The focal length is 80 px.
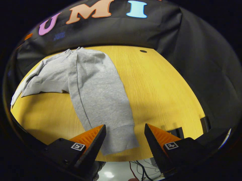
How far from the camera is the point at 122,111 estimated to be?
8.34 inches

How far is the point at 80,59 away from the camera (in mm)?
292

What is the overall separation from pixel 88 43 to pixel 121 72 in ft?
1.771

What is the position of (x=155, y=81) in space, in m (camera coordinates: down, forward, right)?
(-0.045, 0.315, 0.142)

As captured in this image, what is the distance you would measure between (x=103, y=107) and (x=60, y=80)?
0.236m

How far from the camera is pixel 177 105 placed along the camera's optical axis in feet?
0.787

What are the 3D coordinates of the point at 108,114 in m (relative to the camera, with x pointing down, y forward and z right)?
(0.071, 0.206, -0.034)

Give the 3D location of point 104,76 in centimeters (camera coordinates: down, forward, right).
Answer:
(-6.0, 30.2, -6.1)

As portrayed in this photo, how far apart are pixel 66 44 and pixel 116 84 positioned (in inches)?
28.50

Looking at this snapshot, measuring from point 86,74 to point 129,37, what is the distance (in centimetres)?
56.1

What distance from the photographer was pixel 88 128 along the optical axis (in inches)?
6.79

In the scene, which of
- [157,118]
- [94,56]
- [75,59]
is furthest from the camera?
[94,56]

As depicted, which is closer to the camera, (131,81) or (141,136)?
(141,136)

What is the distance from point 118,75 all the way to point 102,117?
0.605ft

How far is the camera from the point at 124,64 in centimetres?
37.6

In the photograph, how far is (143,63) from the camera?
407mm

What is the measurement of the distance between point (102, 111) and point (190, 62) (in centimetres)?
82.9

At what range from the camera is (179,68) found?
63.1 centimetres

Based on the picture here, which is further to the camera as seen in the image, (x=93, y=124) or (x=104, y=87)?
(x=104, y=87)

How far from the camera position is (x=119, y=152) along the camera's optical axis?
0.137m

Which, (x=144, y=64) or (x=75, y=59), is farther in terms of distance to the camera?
(x=144, y=64)

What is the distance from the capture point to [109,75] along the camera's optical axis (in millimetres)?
309

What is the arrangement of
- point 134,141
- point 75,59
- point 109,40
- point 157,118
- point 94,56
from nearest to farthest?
1. point 134,141
2. point 157,118
3. point 75,59
4. point 94,56
5. point 109,40
